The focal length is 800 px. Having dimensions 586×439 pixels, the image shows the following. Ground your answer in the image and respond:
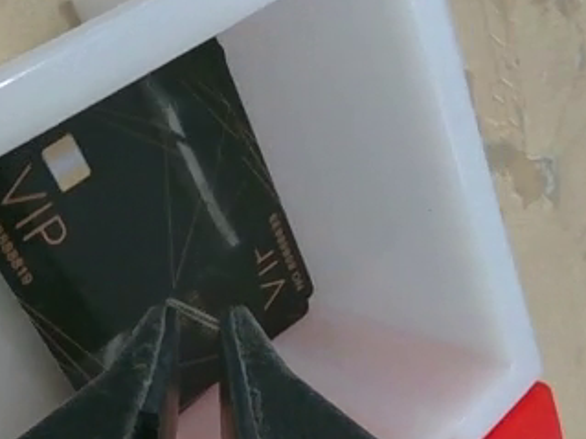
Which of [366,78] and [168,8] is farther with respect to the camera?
[366,78]

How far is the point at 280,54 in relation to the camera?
188 mm

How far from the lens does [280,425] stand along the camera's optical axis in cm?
8.8

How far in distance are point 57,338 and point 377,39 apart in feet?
0.328

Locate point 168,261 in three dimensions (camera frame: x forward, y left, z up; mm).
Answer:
(200, 32, -11)

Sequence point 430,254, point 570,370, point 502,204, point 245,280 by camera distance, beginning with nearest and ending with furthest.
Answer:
1. point 430,254
2. point 245,280
3. point 502,204
4. point 570,370

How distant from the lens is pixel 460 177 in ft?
0.559

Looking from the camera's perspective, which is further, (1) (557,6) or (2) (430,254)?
(1) (557,6)

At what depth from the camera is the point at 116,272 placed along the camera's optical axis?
0.190 m

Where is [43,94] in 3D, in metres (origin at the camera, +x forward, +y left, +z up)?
(0.110, 0.035, 0.018)

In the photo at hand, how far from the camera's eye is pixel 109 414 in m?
0.090

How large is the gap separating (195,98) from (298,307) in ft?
0.228

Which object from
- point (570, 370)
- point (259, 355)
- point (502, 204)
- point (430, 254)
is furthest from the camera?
point (570, 370)

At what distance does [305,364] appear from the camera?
214 millimetres

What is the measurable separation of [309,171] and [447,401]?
0.215ft

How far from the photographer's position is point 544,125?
0.318 metres

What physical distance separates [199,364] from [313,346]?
0.104 ft

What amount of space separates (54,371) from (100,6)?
3.57 inches

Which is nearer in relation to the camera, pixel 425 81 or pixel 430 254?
pixel 425 81

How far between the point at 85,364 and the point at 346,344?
0.069 meters

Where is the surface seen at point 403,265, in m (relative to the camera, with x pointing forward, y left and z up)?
(0.197, -0.026, -0.011)

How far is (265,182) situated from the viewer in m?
0.218

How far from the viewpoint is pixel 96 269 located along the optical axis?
0.613ft
